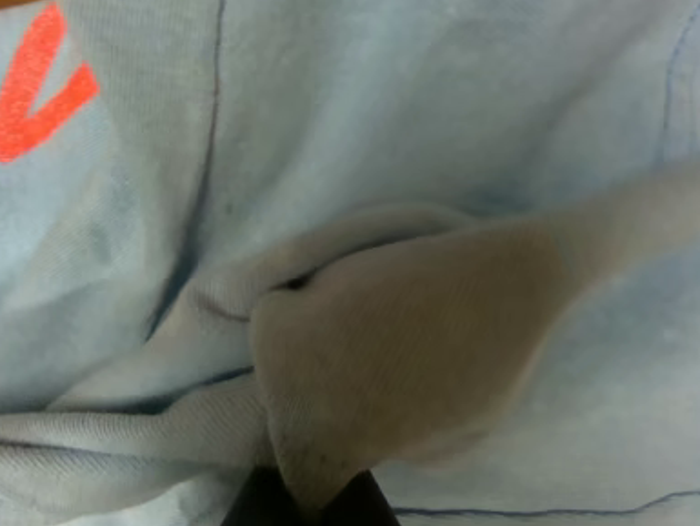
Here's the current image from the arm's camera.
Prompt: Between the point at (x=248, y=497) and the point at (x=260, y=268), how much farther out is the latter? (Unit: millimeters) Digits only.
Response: 53

